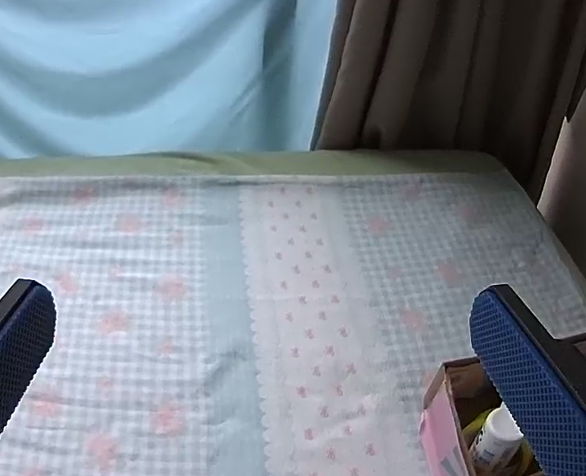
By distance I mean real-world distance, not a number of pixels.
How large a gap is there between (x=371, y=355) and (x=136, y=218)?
45.8 cm

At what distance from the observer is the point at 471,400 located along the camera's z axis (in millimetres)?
623

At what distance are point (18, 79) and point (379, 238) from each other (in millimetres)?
906

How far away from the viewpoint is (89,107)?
1099 millimetres

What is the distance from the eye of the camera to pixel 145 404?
0.60 meters

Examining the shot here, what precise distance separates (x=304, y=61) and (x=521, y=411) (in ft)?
3.62

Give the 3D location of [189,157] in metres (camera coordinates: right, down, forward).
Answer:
(-0.207, -0.159, 0.966)

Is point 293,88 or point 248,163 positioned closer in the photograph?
point 248,163

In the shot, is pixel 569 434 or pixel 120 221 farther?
pixel 120 221

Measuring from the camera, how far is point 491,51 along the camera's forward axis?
3.128 feet

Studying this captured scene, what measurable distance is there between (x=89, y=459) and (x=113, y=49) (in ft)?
2.85

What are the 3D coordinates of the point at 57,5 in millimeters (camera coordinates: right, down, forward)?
(-524, -499, 916)

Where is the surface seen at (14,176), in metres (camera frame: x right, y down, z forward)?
(-0.544, -0.101, 0.859)

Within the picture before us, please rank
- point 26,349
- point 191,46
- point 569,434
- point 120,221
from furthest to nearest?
point 191,46, point 120,221, point 26,349, point 569,434

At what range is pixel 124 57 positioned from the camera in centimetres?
103.1

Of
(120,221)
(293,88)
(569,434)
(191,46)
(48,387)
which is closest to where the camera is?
(569,434)

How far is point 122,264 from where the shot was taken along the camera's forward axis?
2.498ft

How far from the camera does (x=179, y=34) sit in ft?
3.33

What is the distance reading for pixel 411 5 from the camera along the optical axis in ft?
2.74

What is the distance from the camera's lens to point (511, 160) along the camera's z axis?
43.37 inches

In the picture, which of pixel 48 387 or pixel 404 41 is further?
pixel 404 41

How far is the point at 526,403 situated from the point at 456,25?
96.1 cm

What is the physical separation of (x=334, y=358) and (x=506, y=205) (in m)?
0.49
